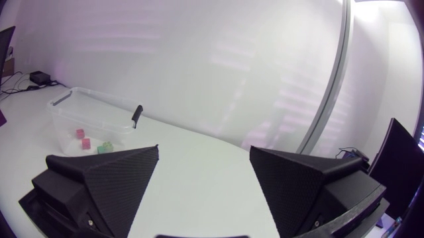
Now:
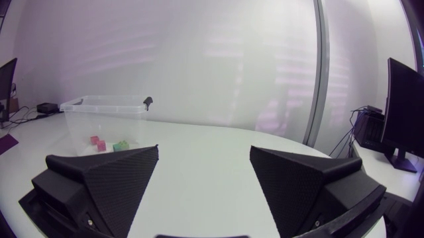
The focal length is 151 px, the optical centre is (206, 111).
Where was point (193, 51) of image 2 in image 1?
[197, 53]
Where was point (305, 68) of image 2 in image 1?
[308, 97]
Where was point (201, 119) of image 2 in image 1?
[190, 124]
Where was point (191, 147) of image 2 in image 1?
[174, 160]
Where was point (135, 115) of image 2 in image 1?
[121, 134]
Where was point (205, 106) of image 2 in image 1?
[197, 112]
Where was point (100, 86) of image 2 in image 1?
[94, 68]
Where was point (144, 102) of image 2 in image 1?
[133, 118]
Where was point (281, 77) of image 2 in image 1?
[281, 101]
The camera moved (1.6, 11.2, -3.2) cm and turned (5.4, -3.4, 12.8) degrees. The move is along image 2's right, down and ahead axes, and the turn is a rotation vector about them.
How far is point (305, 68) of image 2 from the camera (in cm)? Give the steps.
Match in image 1: (308, 97)
Lens distortion: too large to triangulate
Depth by eye: about 75.7 cm
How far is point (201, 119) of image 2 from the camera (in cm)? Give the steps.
Match in image 1: (190, 124)
Lens distortion: small
Without the rotation = (190, 124) rotated by (-5.4, 3.4, -12.8) degrees = (204, 141)
Parallax in y = 141 - 119 = 22 px
Pixels from centre = 141 - 111 = 30 px
Depth = (focal length * move down - pixels from centre * move ahead) / parallax = (151 * 11.2 - 30 * (-3.2)) / 22 = (1691.2 - (-96)) / 22 = 1787.2 / 22 = 81.2 cm
